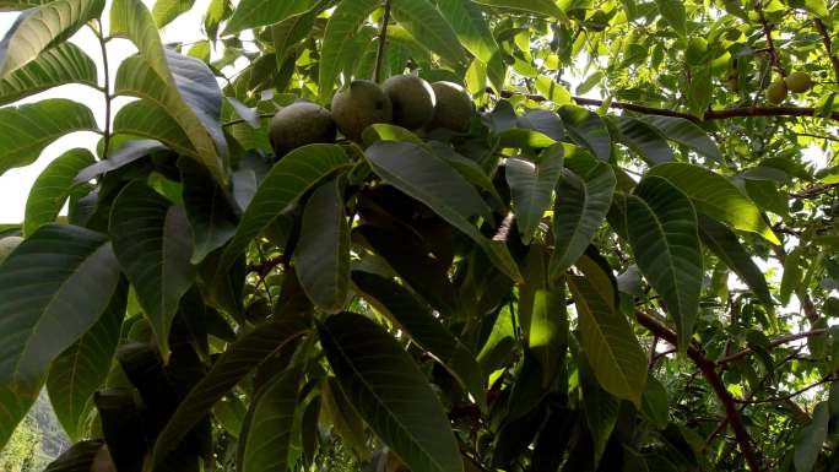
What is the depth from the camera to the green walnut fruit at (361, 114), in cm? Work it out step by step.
Opposite edges: (336, 125), (386, 94)
Actual size across the line of sight ≈ 8.3 cm
Apparent size = √((386 - 336)² + (125 - 94)²) = 59 px
Focal length ≈ 800 px
Depth = focal length · actual size / apparent size = 800 · 8.3 / 59 = 112.5 cm
